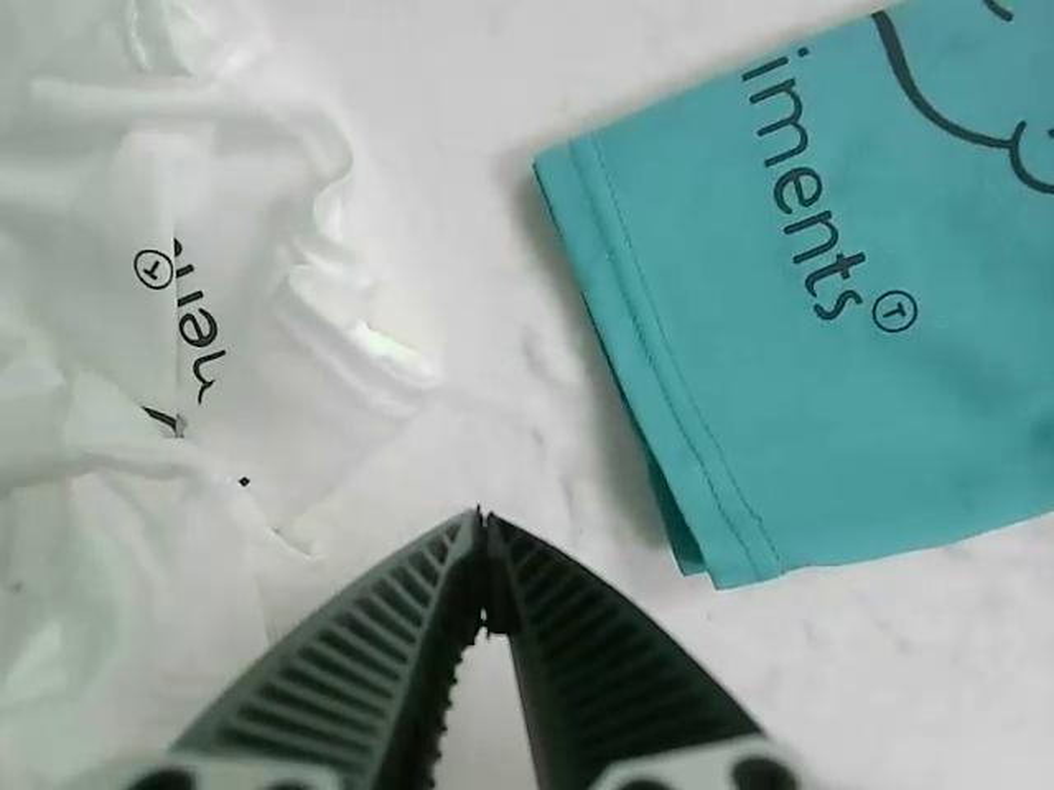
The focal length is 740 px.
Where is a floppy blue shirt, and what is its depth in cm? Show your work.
Pixel: (811, 242)
Endpoints: (781, 52), (959, 539)
Span in pixels = sqrt((959 - 781)^2 + (539 - 52)^2) = 519 px
Real span ≈ 14.6 cm
Depth = focal length * real span / span in pixels = 740 * 14.6 / 519 = 20.8 cm
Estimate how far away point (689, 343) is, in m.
0.216
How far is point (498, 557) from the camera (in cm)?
12.3
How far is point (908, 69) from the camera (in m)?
0.197
